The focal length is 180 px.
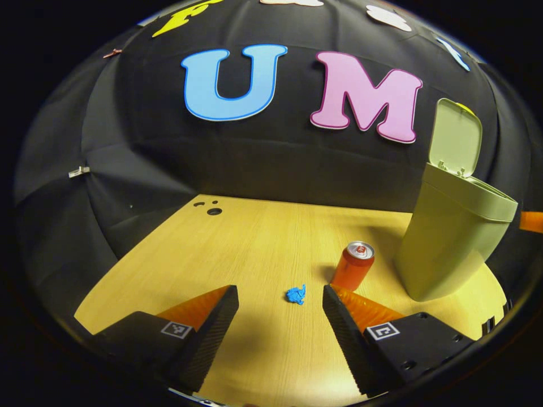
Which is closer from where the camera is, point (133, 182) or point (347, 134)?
point (347, 134)

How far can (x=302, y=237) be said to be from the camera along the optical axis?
0.496 m

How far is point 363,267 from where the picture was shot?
266 mm

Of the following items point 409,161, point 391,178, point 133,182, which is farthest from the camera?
point 133,182

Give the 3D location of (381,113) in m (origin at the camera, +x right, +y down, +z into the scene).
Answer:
(0.328, -0.312, 0.410)

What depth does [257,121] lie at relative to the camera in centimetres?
49.5

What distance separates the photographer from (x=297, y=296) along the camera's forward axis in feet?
0.953

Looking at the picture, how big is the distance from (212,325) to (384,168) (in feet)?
2.020

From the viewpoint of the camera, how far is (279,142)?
532 mm

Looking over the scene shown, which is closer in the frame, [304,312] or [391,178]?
[304,312]

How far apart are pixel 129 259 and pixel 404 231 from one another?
86.4cm

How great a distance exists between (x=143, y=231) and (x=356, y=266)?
807 millimetres

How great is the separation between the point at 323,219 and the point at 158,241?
52.9 cm

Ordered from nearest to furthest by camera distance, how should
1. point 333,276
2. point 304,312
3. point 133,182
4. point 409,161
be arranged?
1. point 304,312
2. point 333,276
3. point 409,161
4. point 133,182

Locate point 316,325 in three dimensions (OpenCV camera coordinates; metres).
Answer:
(0.075, 0.238, 0.236)

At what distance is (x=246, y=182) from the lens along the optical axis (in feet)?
2.115

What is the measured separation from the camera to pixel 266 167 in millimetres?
594

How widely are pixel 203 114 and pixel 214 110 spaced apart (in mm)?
38

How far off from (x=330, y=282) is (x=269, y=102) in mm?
556

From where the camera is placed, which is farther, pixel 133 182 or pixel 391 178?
pixel 133 182

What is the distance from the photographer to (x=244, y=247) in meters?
0.445

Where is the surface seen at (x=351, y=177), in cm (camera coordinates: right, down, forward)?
(26.9, -10.0, 56.4)

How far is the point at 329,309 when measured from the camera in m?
0.119
